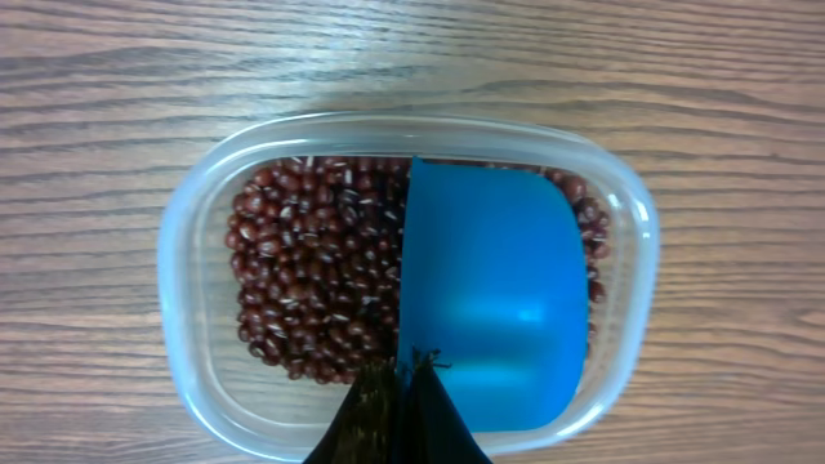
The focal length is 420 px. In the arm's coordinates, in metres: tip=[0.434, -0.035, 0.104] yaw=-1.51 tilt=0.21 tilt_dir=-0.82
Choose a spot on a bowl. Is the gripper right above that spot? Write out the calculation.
Bowl: pixel (267, 427)
Spot straight below the gripper: (383, 279)
Offset right in the picture ~ -0.042 m
Offset up in the picture ~ -0.049 m
Picture right, in the arm's axes = (cos(yaw), sin(yaw)) = (cos(-1.51), sin(-1.51)) = (0.061, -0.998)
Picture up, in the arm's axes = (-sin(yaw), cos(yaw)) = (0.998, 0.061)
Move = offset right * picture right + offset up * picture up = -0.042 * (0.061, -0.998) + (-0.049) * (0.998, 0.061) = (-0.051, 0.039) m
Goal = tip + move = (0.434, -0.035) + (-0.051, 0.039) = (0.383, 0.004) m
Length of the move = sqrt((-0.051)**2 + 0.039**2) = 0.064 m
Lined up (within 0.02 m)? 0.064 >= 0.02, so no
